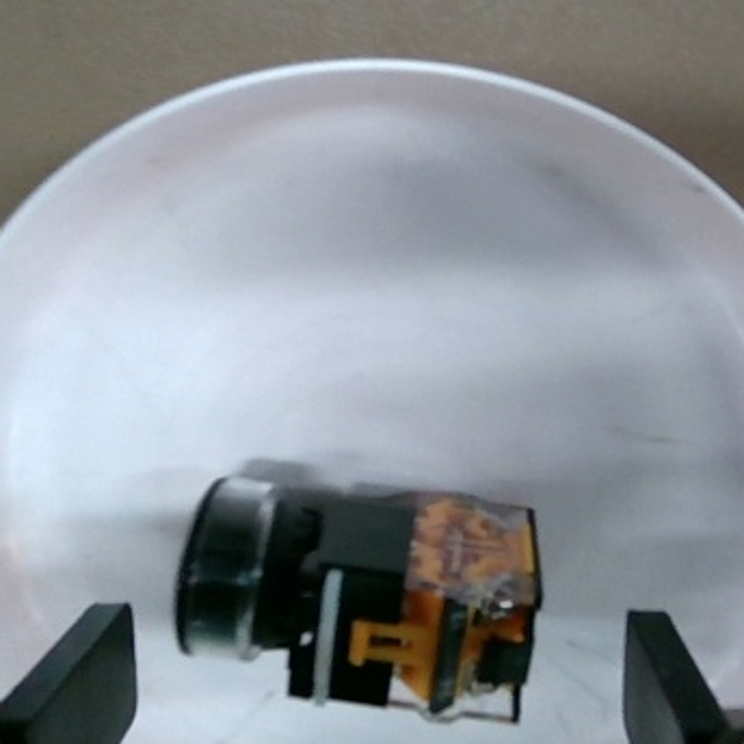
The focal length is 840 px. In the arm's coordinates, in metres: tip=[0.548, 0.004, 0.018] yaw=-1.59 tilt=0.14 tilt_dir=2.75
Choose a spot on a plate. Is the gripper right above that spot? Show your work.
Plate: at (396, 258)
Spot straight below the gripper: (387, 630)
Gap right in the image ≈ 0.003 m
Gap up in the image ≈ 0.070 m
Image right, in the arm's axes = (cos(yaw), sin(yaw)) = (cos(-1.59), sin(-1.59)) = (-0.019, -1.000)
Image up, in the arm's axes = (-sin(yaw), cos(yaw)) = (1.000, -0.019)
Move = gap right × image right + gap up × image up = 0.003 × (-0.019, -1.000) + 0.070 × (1.000, -0.019) = (0.070, -0.004) m
Target = tip + move = (0.548, 0.004) + (0.070, -0.004) = (0.618, 0.000) m
Length of the move = √(0.070² + (-0.004)²) = 0.070 m
Lined up (within 0.02 m)? 0.070 ≥ 0.02, so no
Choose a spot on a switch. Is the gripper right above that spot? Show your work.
Switch: at (396, 602)
Spot straight below the gripper: (387, 630)
Gap right in the image ≈ 0.004 m
Gap up in the image ≈ 0.012 m
Image right, in the arm's axes = (cos(yaw), sin(yaw)) = (cos(-1.59), sin(-1.59)) = (-0.019, -1.000)
Image up, in the arm's axes = (-sin(yaw), cos(yaw)) = (1.000, -0.019)
Move = gap right × image right + gap up × image up = 0.004 × (-0.019, -1.000) + 0.012 × (1.000, -0.019) = (0.012, -0.004) m
Target = tip + move = (0.548, 0.004) + (0.012, -0.004) = (0.560, 0.000) m
Length of the move = √(0.012² + (-0.004)²) = 0.013 m
Lined up (within 0.02 m)? 0.013 < 0.02, so yes
